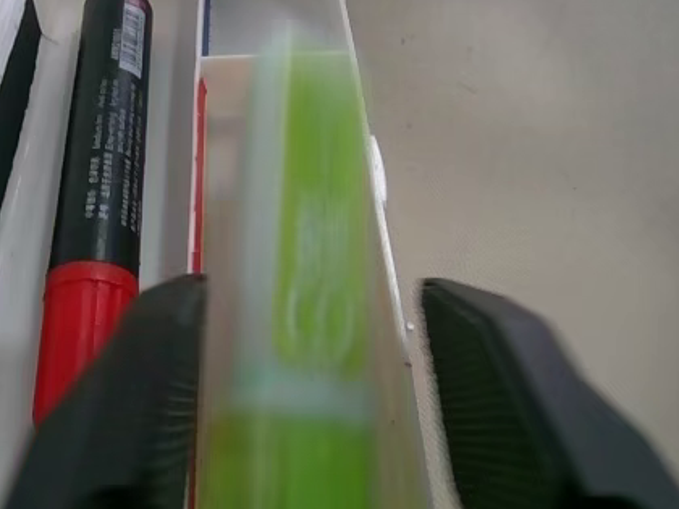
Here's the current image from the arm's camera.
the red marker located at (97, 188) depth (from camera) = 13.0 centimeters
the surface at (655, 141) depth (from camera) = 16.9 centimeters
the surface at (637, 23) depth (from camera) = 19.8 centimeters
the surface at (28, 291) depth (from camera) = 12.8 centimeters
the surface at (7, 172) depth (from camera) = 14.3 centimeters
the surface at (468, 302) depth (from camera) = 9.7 centimeters
